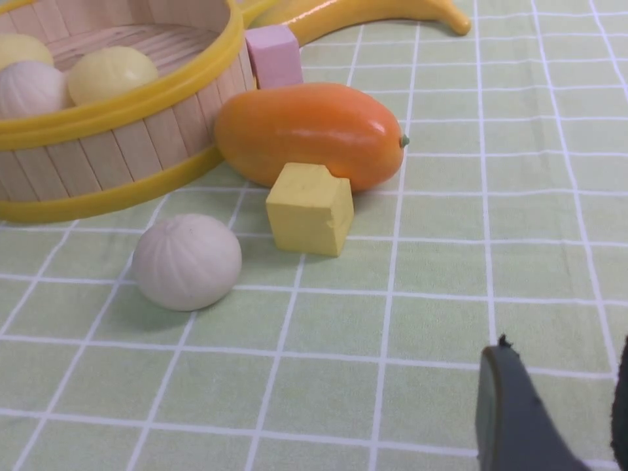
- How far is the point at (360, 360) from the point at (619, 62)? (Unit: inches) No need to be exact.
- 12 inches
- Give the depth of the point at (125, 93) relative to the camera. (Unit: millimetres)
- 325 millimetres
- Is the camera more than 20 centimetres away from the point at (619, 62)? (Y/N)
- Y
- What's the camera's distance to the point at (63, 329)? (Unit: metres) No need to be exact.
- 0.30 metres
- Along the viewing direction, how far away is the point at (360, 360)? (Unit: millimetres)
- 257 millimetres
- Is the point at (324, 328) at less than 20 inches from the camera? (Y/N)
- Y
